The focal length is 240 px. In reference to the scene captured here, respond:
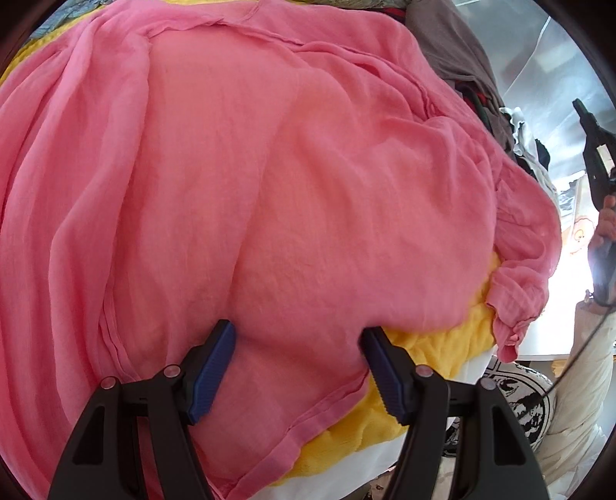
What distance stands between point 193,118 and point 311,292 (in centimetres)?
11.0

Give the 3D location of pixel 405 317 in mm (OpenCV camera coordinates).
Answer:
(54, 28, 110)

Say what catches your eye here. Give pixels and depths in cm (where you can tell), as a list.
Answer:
- pink thin shirt (270,185): 11.1 cm
- yellow blanket (435,346)

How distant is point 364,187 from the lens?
114mm

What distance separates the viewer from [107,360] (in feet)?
0.257

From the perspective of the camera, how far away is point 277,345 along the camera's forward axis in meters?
0.103

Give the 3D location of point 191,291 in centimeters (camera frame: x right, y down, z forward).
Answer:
(-5.1, 1.3, 10.1)

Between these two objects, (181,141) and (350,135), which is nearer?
(181,141)

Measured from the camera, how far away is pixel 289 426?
0.303ft

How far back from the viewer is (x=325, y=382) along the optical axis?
0.103 metres

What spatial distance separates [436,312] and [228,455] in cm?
13.5

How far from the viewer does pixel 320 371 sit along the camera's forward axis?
4.08 inches

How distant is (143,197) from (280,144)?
0.254 feet

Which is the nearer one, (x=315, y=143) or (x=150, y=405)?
(x=150, y=405)

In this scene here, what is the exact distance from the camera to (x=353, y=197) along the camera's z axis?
111 mm

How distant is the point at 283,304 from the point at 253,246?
30mm

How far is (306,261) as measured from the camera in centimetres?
10.4
